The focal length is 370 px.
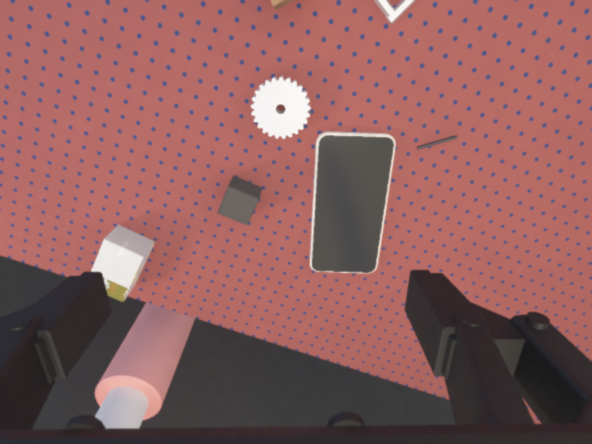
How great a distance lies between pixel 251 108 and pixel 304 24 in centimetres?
8.6

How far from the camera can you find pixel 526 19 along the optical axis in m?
0.311

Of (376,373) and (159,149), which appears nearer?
(159,149)

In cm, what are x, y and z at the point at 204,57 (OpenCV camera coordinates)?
(-8.1, -14.7, 32.7)

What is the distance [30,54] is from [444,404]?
1.084m

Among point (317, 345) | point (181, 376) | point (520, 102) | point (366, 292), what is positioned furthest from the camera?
point (181, 376)

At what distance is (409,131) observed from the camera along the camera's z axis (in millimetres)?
354

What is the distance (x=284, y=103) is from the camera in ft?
1.074

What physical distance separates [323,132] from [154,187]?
0.184 m

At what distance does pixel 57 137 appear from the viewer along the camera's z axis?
1.182 feet

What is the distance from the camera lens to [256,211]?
0.393m

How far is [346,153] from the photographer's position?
1.166 ft

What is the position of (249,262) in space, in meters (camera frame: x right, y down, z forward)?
(-0.054, 0.046, 0.422)

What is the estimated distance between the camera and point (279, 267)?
0.424 meters

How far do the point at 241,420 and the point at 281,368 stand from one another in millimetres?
167

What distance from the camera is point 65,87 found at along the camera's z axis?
34.0cm
